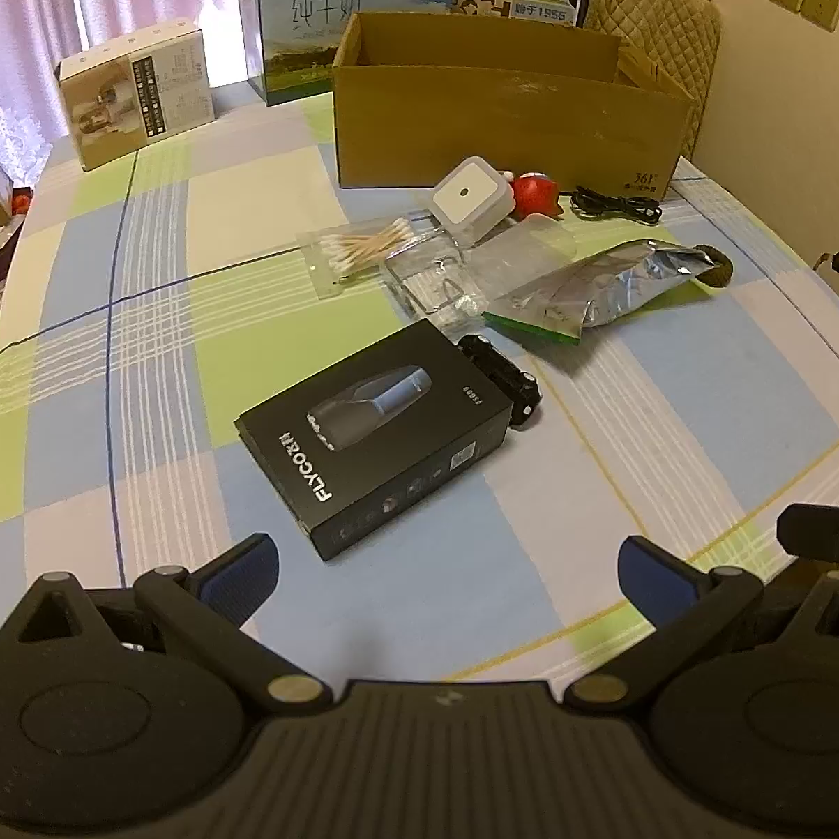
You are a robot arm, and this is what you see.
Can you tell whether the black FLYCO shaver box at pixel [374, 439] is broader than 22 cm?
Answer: Nope.
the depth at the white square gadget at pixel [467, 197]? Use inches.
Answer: Its depth is about 16 in.
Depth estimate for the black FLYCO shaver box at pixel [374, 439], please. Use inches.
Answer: Estimated at 10 in.
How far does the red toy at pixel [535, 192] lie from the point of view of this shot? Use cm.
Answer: That's 42 cm.
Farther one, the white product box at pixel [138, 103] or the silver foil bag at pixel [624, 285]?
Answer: The white product box sits farther back.
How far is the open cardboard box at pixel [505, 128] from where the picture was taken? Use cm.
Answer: Maybe 41 cm.
